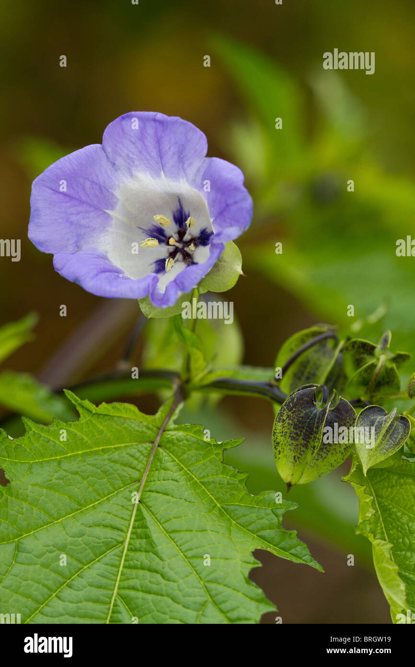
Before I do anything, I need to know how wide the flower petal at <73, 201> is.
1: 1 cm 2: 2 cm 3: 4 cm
2: 2 cm
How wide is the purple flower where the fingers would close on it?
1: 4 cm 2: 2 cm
1: 4 cm
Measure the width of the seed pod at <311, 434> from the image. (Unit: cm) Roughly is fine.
2 cm.
